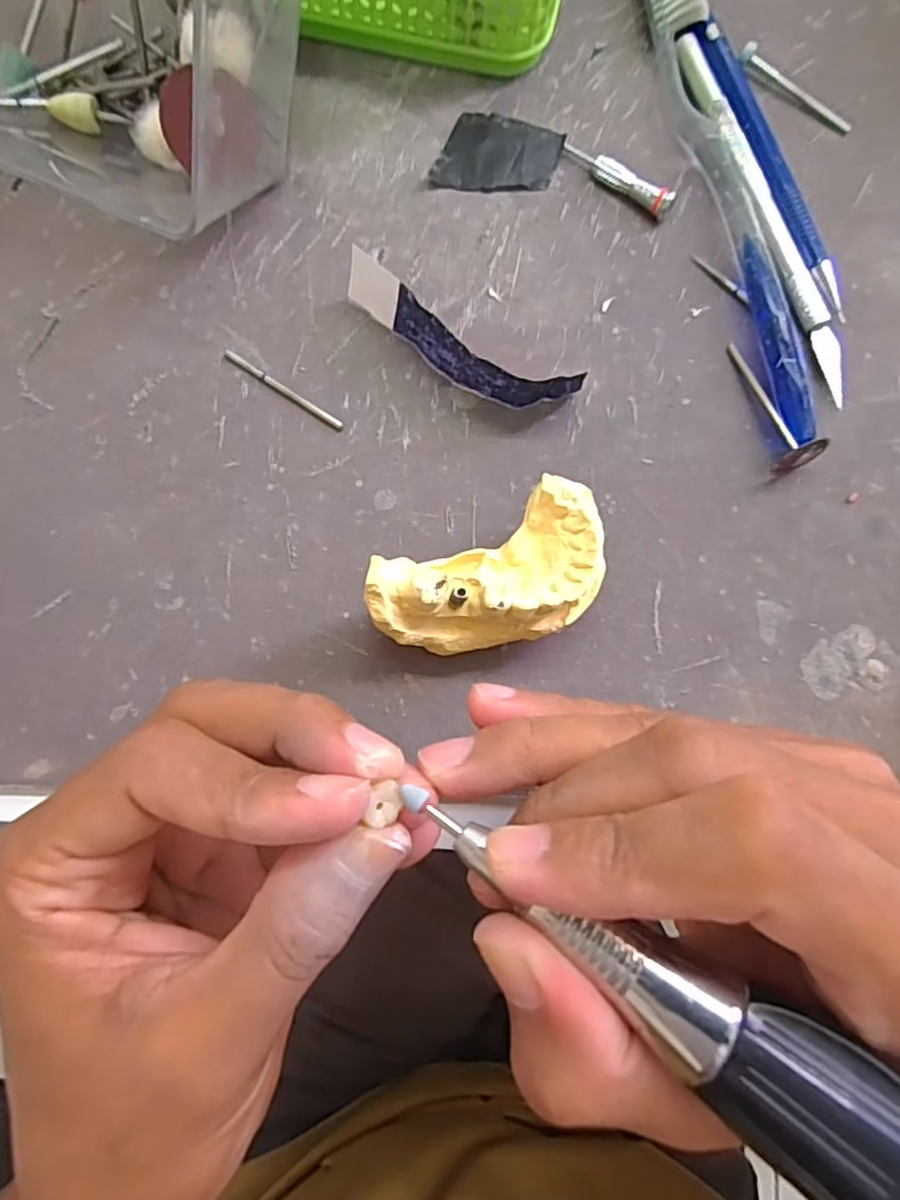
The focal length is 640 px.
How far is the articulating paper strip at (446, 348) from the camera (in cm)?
19.7
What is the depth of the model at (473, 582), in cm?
17.8
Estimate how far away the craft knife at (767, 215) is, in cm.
21.3
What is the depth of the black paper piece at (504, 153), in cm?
21.6
